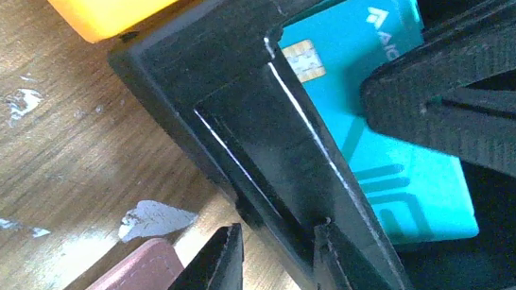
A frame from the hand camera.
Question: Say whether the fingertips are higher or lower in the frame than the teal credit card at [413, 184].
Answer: Lower.

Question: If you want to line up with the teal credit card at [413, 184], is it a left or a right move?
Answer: Right.

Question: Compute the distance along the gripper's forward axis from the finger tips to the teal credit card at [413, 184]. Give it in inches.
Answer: About 0.6 in.

